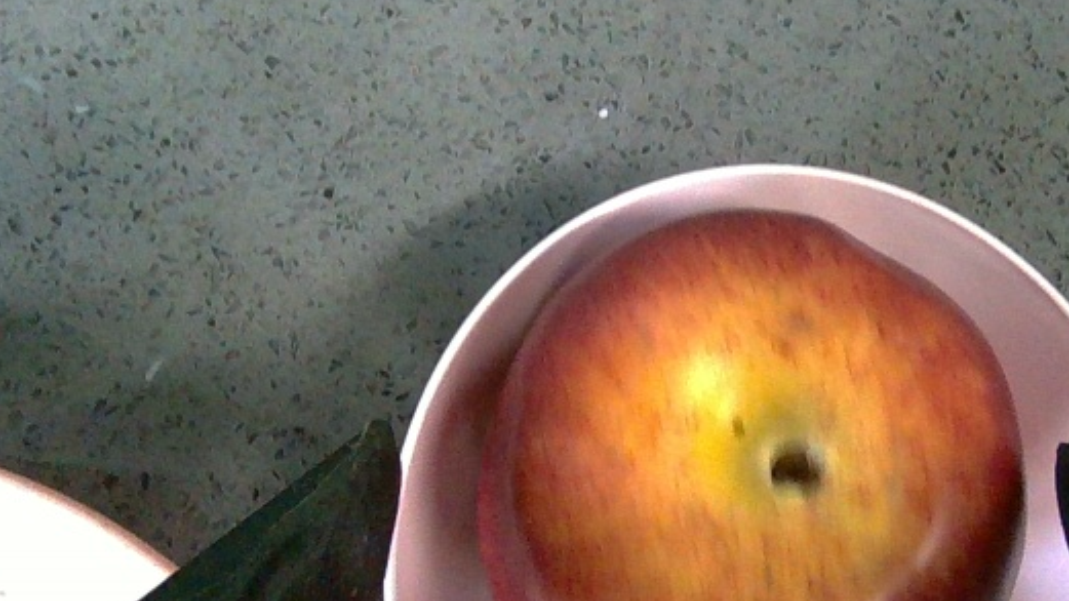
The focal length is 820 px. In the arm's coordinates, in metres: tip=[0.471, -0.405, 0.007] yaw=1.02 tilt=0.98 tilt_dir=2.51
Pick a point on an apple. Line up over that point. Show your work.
Apple: pixel (754, 478)
Where the gripper would land: (716, 457)
Error right in the image ≈ 0.001 m
Error up in the image ≈ -0.005 m
Image right, in the arm's axes = (cos(yaw), sin(yaw)) = (cos(1.02), sin(1.02)) = (0.523, 0.852)
Image up, in the arm's axes = (-sin(yaw), cos(yaw)) = (-0.852, 0.523)
Move = error right × image right + error up × image up = 0.001 × (0.523, 0.852) + (-0.005) × (-0.852, 0.523) = (0.005, -0.002) m
Target = tip + move = (0.471, -0.405) + (0.005, -0.002) = (0.476, -0.407) m
Length of the move = √(0.005² + (-0.002)²) = 0.005 m
Lined up to begin with (within 0.02 m)? 0.005 < 0.02, so yes
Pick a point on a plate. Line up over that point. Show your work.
Plate: pixel (68, 569)
Where the gripper would land: (716, 457)
Error right in the image ≈ -0.091 m
Error up in the image ≈ -0.012 m
Image right, in the arm's axes = (cos(yaw), sin(yaw)) = (cos(1.02), sin(1.02)) = (0.523, 0.852)
Image up, in the arm's axes = (-sin(yaw), cos(yaw)) = (-0.852, 0.523)
Move = error right × image right + error up × image up = -0.091 × (0.523, 0.852) + (-0.012) × (-0.852, 0.523) = (-0.037, -0.084) m
Target = tip + move = (0.471, -0.405) + (-0.037, -0.084) = (0.434, -0.489) m
Length of the move = √((-0.037)² + (-0.084)²) = 0.092 m
Lined up to begin with (within 0.02 m)? 0.092 ≥ 0.02, so no
